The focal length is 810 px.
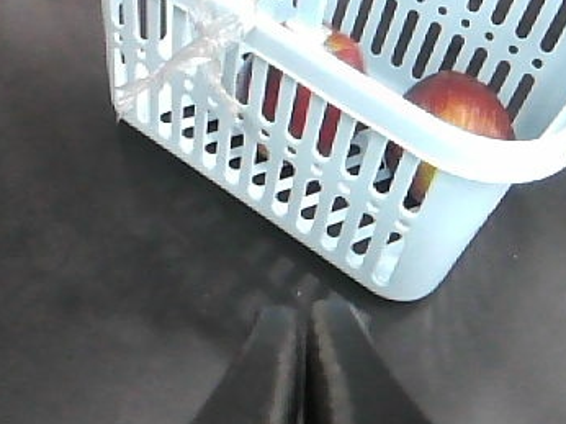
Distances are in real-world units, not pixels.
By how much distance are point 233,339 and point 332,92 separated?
0.151m

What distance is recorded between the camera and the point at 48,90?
0.503 meters

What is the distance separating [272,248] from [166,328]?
7.7 centimetres

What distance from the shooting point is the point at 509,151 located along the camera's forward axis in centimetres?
31.7

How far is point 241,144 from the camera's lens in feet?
1.509

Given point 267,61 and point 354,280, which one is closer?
point 267,61

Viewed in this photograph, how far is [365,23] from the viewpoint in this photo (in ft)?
1.841

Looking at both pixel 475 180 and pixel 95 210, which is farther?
pixel 95 210

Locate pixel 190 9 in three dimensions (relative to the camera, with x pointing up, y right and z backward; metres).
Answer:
(0.091, -0.042, -0.356)

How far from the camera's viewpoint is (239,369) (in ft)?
0.316

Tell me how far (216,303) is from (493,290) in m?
0.159

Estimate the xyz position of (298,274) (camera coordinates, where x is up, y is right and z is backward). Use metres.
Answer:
(-0.035, 0.007, -0.449)

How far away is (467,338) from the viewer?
44.3 cm

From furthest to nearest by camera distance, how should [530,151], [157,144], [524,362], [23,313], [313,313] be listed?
[157,144] → [524,362] → [23,313] → [530,151] → [313,313]

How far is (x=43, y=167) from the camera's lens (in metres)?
0.466

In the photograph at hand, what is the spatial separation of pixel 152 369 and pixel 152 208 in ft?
0.321

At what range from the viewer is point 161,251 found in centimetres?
44.4

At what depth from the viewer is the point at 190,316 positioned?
423 millimetres

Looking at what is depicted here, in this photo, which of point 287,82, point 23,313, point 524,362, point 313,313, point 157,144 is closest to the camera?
point 313,313

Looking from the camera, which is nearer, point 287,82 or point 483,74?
point 287,82

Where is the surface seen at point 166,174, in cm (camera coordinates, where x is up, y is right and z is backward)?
(2.2, -7.0, -47.6)

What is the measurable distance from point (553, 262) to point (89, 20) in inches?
13.45

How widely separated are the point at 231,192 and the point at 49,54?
0.536 feet
